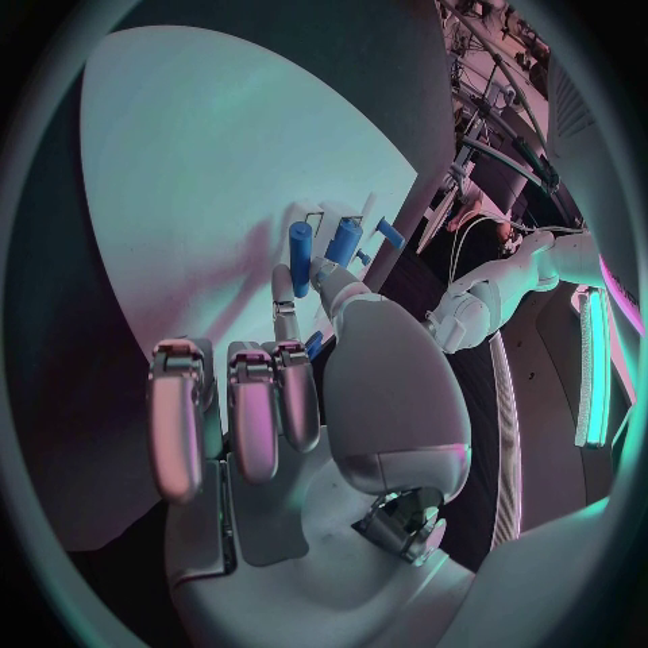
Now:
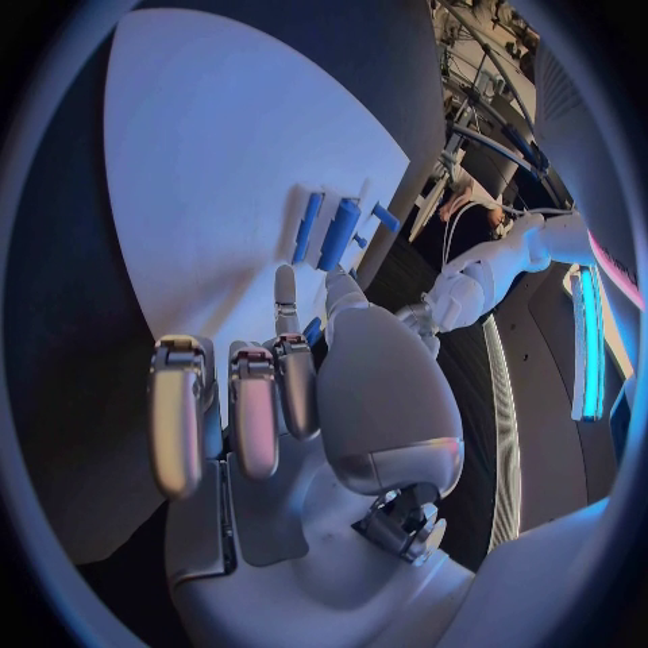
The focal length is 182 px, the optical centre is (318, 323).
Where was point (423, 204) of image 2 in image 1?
[431, 216]
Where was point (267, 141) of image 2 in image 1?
[259, 157]
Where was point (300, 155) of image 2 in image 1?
[296, 171]
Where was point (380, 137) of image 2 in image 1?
[384, 149]
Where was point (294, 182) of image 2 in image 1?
[290, 200]
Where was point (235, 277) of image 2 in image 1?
[228, 294]
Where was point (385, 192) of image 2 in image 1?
[391, 207]
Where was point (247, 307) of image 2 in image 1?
[242, 322]
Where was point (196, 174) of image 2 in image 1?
[182, 195]
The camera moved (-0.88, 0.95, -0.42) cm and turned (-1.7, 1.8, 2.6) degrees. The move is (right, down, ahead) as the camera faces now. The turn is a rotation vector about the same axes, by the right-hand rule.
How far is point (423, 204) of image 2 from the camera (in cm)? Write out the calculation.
In image 1: (431, 216)
Lens distortion: too large to triangulate
Depth ≈ 132.3 cm
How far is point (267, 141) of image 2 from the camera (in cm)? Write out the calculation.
In image 1: (259, 157)
Lens distortion: too large to triangulate
Depth ≈ 7.7 cm
